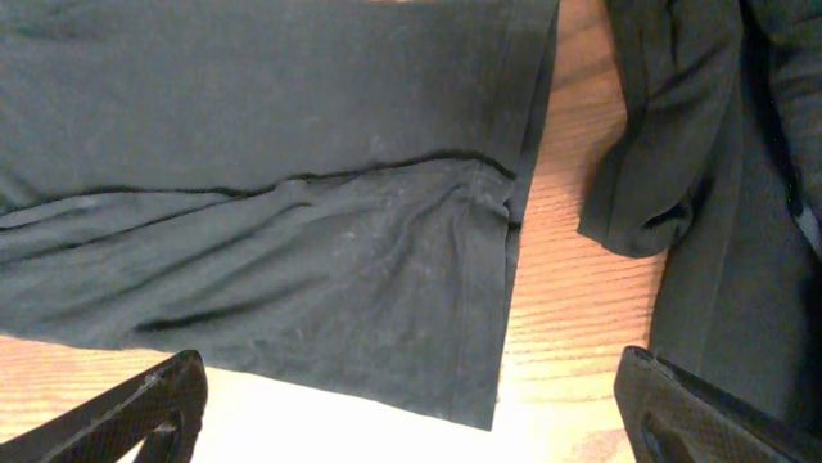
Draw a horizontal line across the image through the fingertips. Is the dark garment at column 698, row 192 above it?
yes

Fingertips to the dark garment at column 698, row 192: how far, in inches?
7.3 inches

